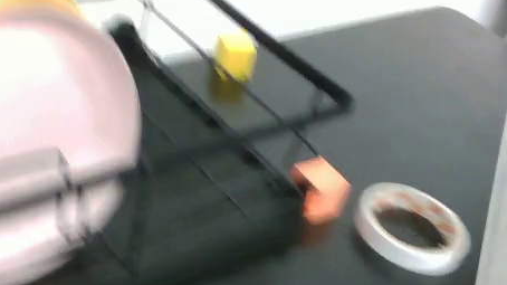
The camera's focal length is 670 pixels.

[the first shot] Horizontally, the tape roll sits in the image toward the right.
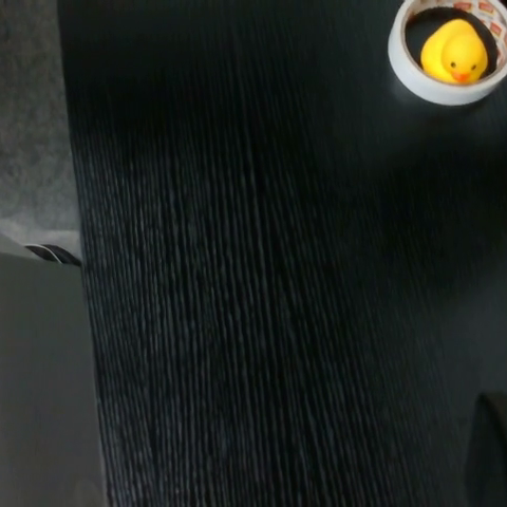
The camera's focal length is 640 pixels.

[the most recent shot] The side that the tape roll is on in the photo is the right.
